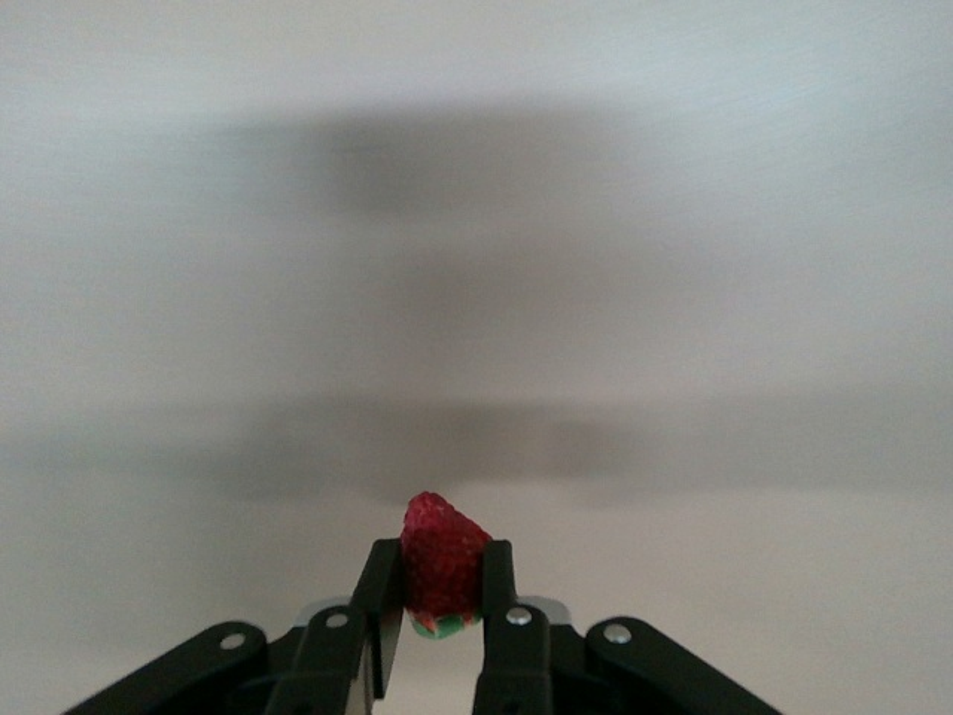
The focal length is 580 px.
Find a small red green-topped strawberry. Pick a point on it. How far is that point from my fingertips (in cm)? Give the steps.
Where the fingertips would meet: pixel (442, 569), depth ≈ 16.4 cm
Small red green-topped strawberry: pixel (441, 544), depth ≈ 14.9 cm
Ahead = object depth − fingertip depth = 14.9 − 16.4 = -1.5 cm
Right of the fingertips ≈ 0.1 cm
Down from the fingertips ≈ -1.2 cm
Straight-line distance = √(ahead² + right² + down²) = √((-1.5)² + 0.1² + (-1.2)²) = 1.9 cm
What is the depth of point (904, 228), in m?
0.17
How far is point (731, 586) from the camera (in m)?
0.23
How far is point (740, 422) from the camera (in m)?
0.20
